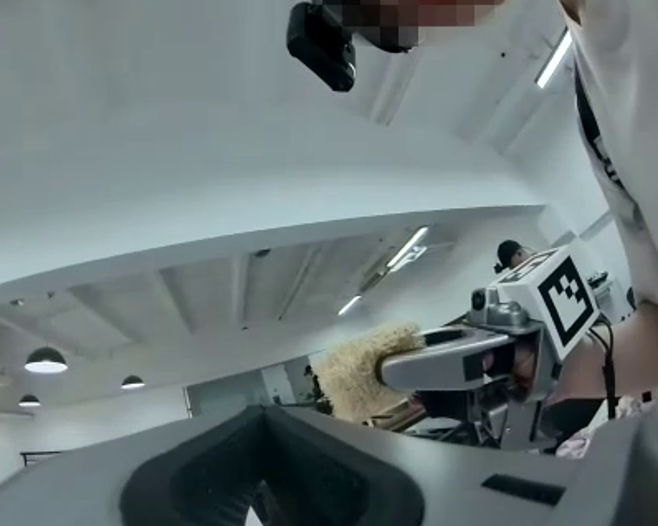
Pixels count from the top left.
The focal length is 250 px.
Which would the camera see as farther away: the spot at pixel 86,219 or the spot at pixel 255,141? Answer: spot at pixel 255,141
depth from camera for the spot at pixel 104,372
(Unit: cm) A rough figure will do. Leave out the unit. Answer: 419
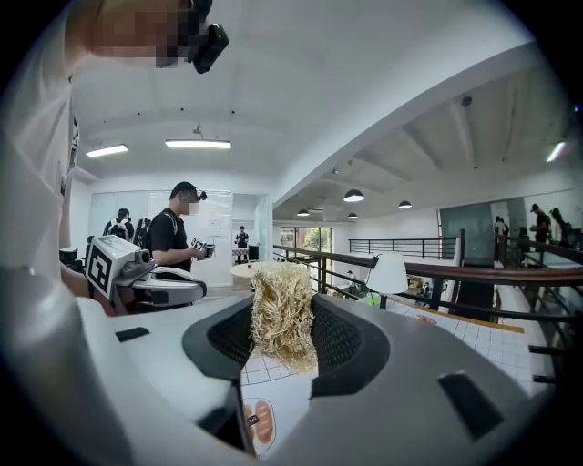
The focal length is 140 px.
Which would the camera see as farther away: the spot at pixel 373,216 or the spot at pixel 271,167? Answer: spot at pixel 373,216
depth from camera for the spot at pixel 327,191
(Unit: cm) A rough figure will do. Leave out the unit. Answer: 602
